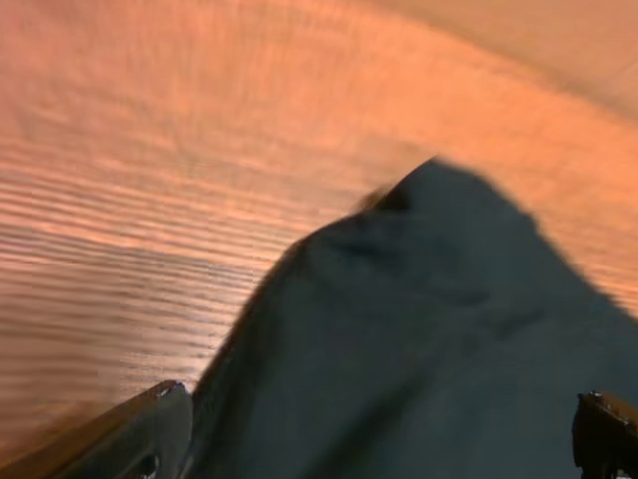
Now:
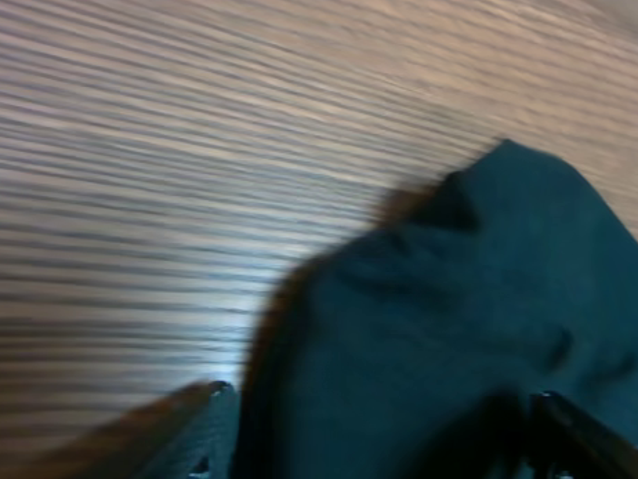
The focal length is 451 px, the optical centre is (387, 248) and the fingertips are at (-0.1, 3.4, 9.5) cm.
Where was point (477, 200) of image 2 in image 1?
[414, 194]
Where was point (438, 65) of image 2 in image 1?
[409, 116]
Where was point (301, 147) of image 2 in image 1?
[311, 166]
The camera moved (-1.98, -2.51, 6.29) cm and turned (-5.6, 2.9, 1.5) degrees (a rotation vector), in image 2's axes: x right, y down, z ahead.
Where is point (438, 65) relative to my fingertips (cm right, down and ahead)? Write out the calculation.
Same point in image 1: (409, 116)
Lens distortion: small
Without the rotation = (409, 116) rotated by (5.6, -2.9, -1.5) degrees = (382, 66)
Disparity in x = 382 − 438 = -56 px
Pixels from centre = 382 − 387 = -5 px
Depth = (focal length × move right − pixels from centre × move ahead) ÷ disparity = (451 × (-1.98) − (-5) × 6.29) ÷ (-56) = (-892.98 − (-31.45)) ÷ (-56) = -861.53 ÷ (-56) = 15.4 cm
Right of the camera = (x − centre x) × depth ÷ focal length = (438 − 387) × 15.4 ÷ 451 = 1.7 cm
Down from the camera = (y − centre y) × depth ÷ focal length = (65 − 248) × 15.4 ÷ 451 = -6.2 cm
From the fingertips = (right, down, depth) − fingertips = (1.7, -6.2, 15.4) − (-0.1, 3.4, 9.5) = (1.8, -9.6, 5.9) cm
Between the fingers? no
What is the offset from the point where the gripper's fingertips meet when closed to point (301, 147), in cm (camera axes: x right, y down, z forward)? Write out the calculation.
Same point in image 1: (311, 166)
Lens distortion: small
Without the rotation = (311, 166) rotated by (5.6, -2.9, -1.5) degrees = (282, 121)
Disparity in y = 121 − 147 = -26 px
Pixels from centre = 121 − 248 = -127 px
Depth = (focal length × move down − pixels from centre × move ahead) ÷ disparity = (451 × (-2.51) − (-127) × 6.29) ÷ (-26) = (-1132.01 − (-798.83)) ÷ (-26) = -333.18 ÷ (-26) = 12.8 cm
Right of the camera = (x − centre x) × depth ÷ focal length = (301 − 387) × 12.8 ÷ 451 = -2.4 cm
Down from the camera = (y − centre y) × depth ÷ focal length = (147 − 248) × 12.8 ÷ 451 = -2.9 cm
From the fingertips = (right, down, depth) − fingertips = (-2.4, -2.9, 12.8) − (-0.1, 3.4, 9.5) = (-2.3, -6.3, 3.3) cm
Between the fingers? no
